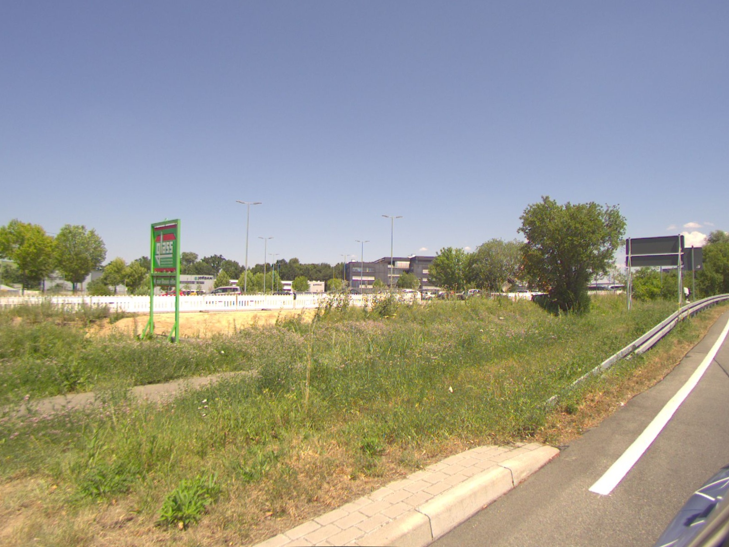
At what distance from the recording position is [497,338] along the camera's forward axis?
9.71 meters

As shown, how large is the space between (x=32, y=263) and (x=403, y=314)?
5594 cm

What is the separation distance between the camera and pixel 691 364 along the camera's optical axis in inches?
330

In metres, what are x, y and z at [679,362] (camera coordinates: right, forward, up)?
(5.77, 8.58, -1.57)

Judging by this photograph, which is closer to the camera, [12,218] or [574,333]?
[574,333]

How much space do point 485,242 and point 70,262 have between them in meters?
61.3

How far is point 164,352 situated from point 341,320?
726 centimetres

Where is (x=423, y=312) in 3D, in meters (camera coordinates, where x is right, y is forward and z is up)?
(2.65, 20.36, -1.67)

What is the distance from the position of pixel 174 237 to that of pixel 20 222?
182 ft

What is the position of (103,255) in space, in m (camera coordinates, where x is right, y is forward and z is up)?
(-40.72, 68.97, 2.78)

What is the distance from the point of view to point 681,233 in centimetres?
2054

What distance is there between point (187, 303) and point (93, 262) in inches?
1955

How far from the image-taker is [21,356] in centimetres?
863

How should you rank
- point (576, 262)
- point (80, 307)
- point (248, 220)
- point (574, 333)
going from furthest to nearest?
1. point (248, 220)
2. point (576, 262)
3. point (80, 307)
4. point (574, 333)

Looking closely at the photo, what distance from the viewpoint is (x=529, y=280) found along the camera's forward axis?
32708mm

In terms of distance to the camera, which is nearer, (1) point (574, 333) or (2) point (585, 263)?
(1) point (574, 333)

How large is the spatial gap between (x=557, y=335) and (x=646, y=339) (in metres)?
2.33

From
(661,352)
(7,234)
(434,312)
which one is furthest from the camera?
(7,234)

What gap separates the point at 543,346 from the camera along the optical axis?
974 centimetres

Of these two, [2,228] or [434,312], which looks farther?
[2,228]

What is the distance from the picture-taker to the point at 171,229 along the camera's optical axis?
12.5 meters

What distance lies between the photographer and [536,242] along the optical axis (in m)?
33.8

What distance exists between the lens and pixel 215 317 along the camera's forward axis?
26.9 meters
